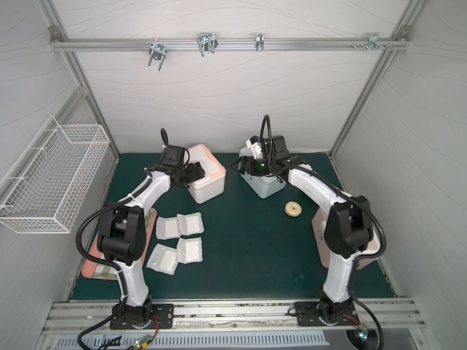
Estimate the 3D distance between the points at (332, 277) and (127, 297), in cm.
55.7
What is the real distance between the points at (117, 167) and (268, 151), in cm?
81.1
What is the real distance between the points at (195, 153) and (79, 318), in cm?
73.1
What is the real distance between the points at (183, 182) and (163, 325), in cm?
47.2
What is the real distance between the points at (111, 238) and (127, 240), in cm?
4.1
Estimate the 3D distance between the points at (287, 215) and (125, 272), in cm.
69.8
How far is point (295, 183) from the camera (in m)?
0.660
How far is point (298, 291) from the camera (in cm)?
82.5
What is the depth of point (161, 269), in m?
0.852
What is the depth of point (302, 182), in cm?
63.9
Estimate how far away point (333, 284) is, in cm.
63.2
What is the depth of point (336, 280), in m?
0.609
